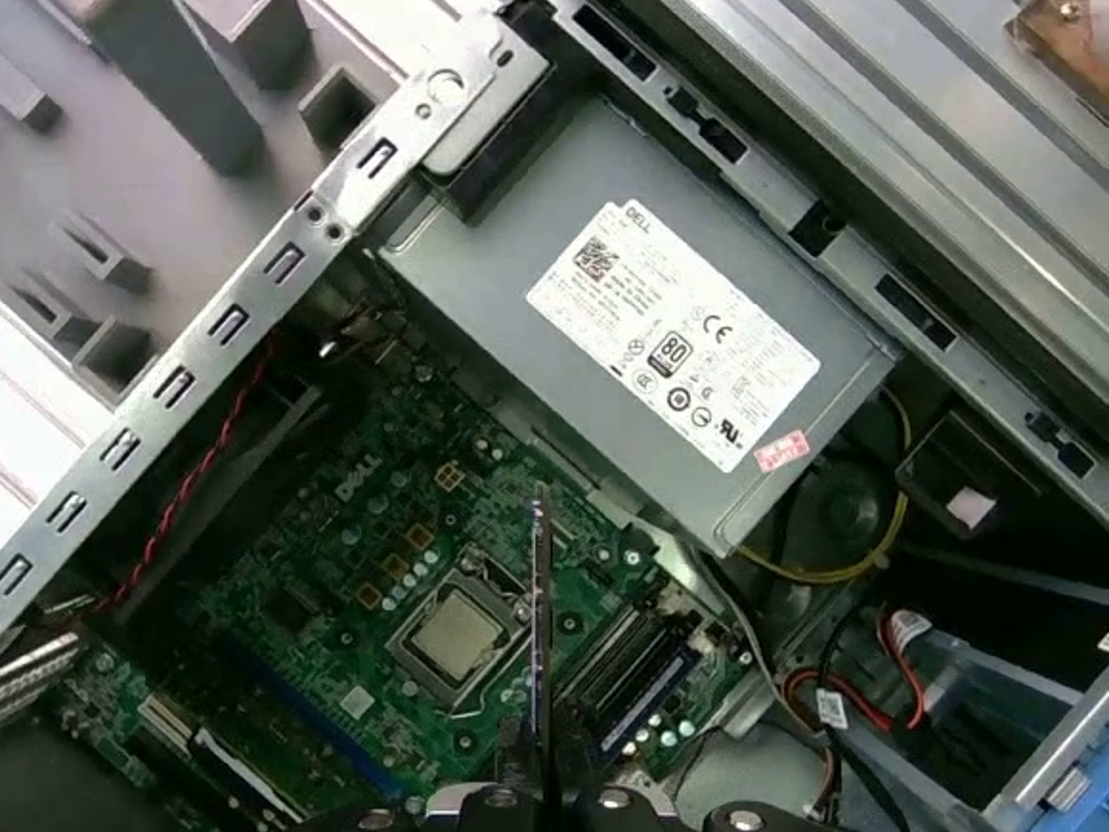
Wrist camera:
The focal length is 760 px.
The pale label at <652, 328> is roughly 4 cm across.
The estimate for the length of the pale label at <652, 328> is 8 cm.
